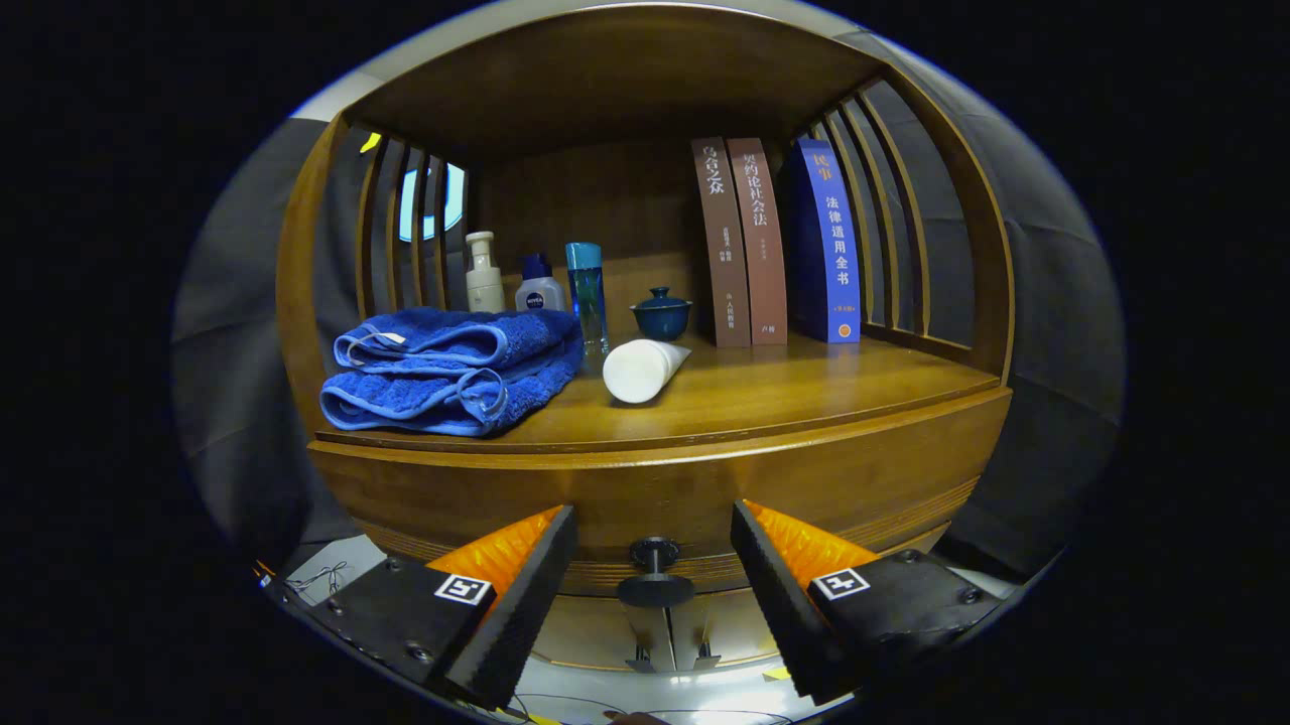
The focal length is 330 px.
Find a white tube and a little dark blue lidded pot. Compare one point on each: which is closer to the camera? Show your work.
White tube: at (642, 369), depth: about 17.8 cm
Little dark blue lidded pot: at (661, 313), depth: about 35.2 cm
Compare the depths: 17.8 < 35.2
Closer to the camera: white tube
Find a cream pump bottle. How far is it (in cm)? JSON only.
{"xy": [484, 274], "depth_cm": 33.0}
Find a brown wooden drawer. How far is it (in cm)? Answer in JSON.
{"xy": [806, 484], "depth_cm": 13.1}
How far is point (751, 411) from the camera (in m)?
0.162
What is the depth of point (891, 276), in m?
0.259
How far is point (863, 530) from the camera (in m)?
0.138
